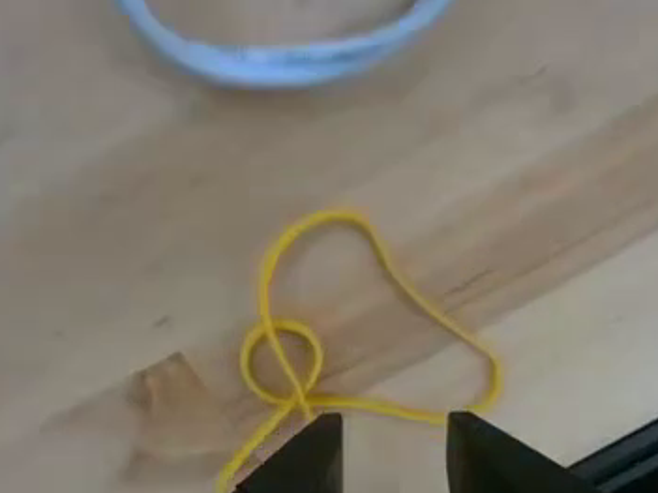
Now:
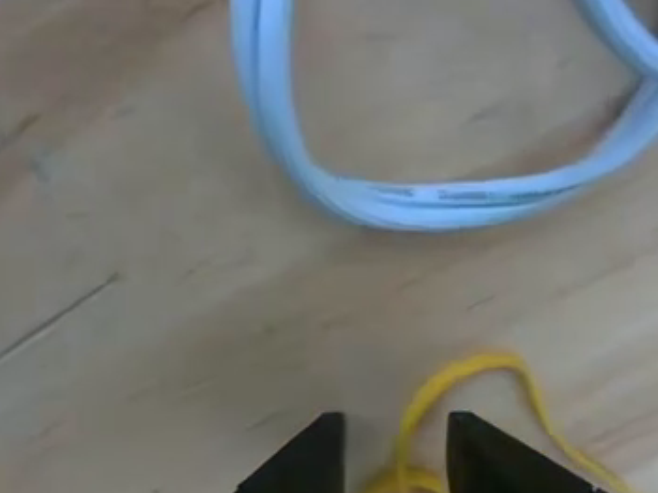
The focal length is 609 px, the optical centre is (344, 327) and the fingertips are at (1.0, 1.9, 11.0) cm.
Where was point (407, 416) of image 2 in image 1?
[264, 267]
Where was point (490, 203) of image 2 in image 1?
[320, 61]
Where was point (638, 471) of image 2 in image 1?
[491, 326]
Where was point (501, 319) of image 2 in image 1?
[339, 179]
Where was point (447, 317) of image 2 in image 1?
[291, 176]
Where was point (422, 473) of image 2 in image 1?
[287, 322]
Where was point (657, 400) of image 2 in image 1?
[494, 258]
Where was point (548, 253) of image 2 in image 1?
[374, 117]
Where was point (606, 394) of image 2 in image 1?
[446, 251]
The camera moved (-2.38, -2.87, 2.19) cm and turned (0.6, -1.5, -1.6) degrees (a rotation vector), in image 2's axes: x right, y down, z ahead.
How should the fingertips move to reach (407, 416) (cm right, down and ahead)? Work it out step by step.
Match in image 1: (264, 267)
Lens distortion: small
With the camera's turn undone = (264, 267) rotated by (-0.6, 1.5, 1.6) degrees = (282, 272)
Parallax in y = 272 − 416 = -144 px
Pixels from centre = 272 − 327 = -55 px
Depth = (focal length × move down − pixels from centre × move ahead) / parallax = (609 × (-2.87) − (-55) × 2.19) / (-144) = (-1747.83 − (-120.45)) / (-144) = -1627.38 / (-144) = 11.3 cm
Right of the camera = (x − centre x) × depth / focal length = (407 − 344) × 11.3 / 609 = 1.2 cm
Down from the camera = (y − centre y) × depth / focal length = (416 − 327) × 11.3 / 609 = 1.7 cm
From the fingertips = (right, down, depth) − fingertips = (1.2, 1.7, 11.3) − (1.0, 1.9, 11.0) = (0.2, -0.2, 0.3) cm
Between the fingers? yes
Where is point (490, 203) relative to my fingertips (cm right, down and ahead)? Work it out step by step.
Match in image 1: (320, 61)
Lens distortion: small
With the camera's turn undone = (320, 61) rotated by (-0.6, 1.5, 1.6) degrees = (343, 68)
Parallax in x = 343 − 490 = -147 px
Pixels from centre = 343 − 344 = -1 px
Depth = (focal length × move right − pixels from centre × move ahead) / parallax = (609 × (-2.38) − (-1) × 2.19) / (-147) = (-1449.42 − (-2.19)) / (-147) = -1447.23 / (-147) = 9.8 cm
Right of the camera = (x − centre x) × depth / focal length = (490 − 344) × 9.8 / 609 = 2.3 cm
Down from the camera = (y − centre y) × depth / focal length = (203 − 327) × 9.8 / 609 = -2.0 cm
From the fingertips = (right, down, depth) − fingertips = (2.3, -2.0, 9.8) − (1.0, 1.9, 11.0) = (1.3, -3.9, -1.2) cm
Between the fingers? no
